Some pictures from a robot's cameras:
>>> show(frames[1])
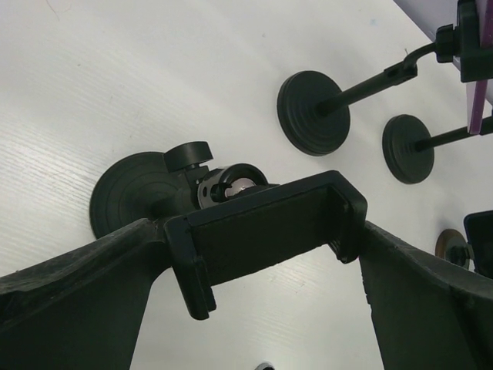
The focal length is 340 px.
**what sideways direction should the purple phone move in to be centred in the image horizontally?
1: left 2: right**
1: left

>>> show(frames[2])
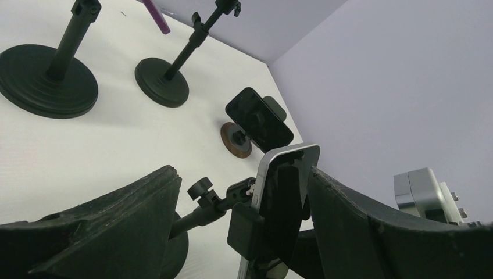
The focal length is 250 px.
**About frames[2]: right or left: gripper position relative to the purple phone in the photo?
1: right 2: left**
1: right

